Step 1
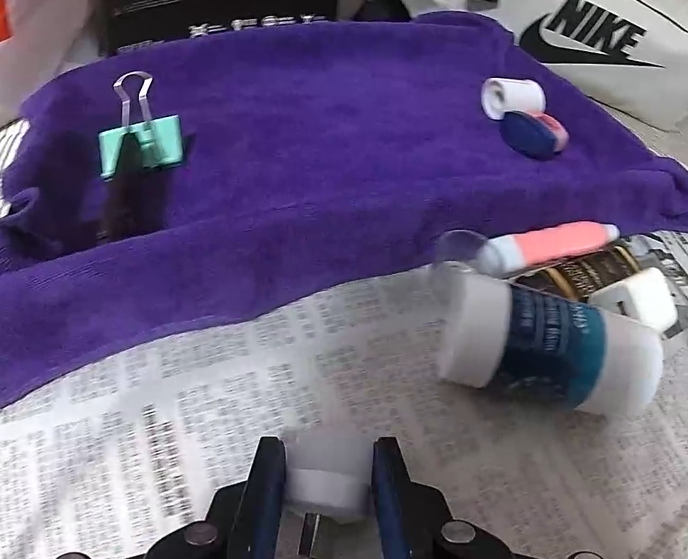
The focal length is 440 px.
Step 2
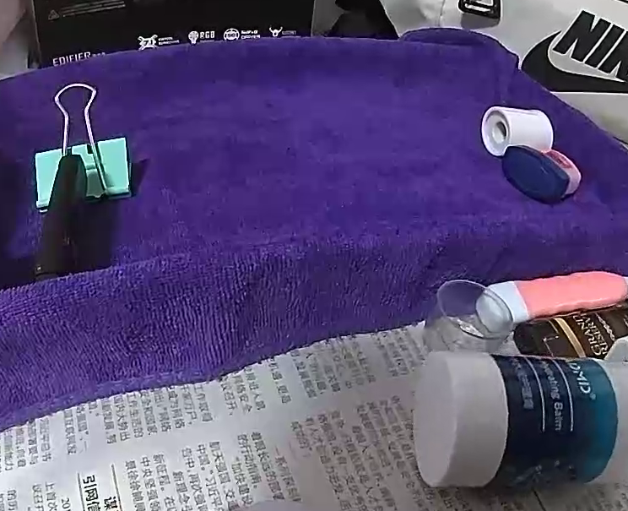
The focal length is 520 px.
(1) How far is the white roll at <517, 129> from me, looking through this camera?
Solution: 267 mm
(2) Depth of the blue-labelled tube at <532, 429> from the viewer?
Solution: 110 mm
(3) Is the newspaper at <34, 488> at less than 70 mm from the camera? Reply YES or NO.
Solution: NO
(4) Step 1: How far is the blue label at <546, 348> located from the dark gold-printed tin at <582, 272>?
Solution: 76 mm
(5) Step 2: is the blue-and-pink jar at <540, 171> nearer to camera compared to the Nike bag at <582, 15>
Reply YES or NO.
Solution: YES
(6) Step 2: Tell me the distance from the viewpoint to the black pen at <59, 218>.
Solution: 165 mm
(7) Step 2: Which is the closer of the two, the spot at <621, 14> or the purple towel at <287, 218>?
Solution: the purple towel at <287, 218>
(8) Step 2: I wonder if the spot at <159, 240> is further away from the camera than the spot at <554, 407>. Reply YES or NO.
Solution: YES
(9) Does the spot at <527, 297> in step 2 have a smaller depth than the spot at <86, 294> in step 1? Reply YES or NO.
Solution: NO
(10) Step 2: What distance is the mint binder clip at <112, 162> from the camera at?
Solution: 212 mm
